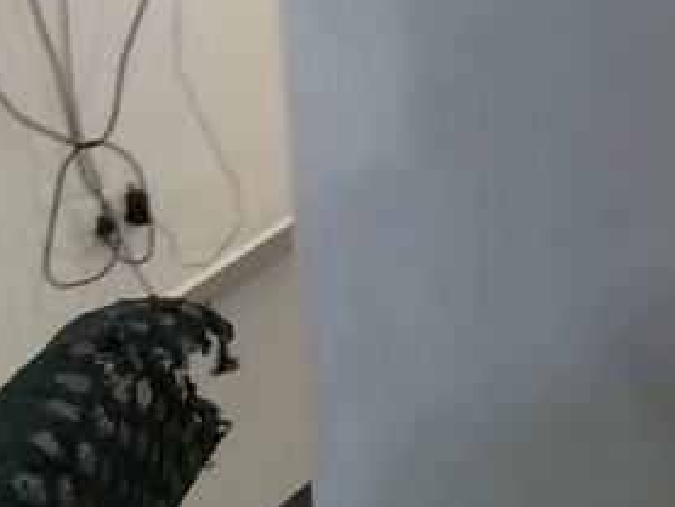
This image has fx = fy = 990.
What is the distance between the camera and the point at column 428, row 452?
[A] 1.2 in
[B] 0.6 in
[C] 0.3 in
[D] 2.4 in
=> D
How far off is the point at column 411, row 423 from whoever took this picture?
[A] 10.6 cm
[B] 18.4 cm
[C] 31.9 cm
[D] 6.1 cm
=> D
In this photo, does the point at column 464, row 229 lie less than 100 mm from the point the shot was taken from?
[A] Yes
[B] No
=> A
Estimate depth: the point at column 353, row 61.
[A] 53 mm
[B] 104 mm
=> A
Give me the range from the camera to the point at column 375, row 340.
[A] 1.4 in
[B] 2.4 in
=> B
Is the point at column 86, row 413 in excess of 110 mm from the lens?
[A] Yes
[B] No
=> B
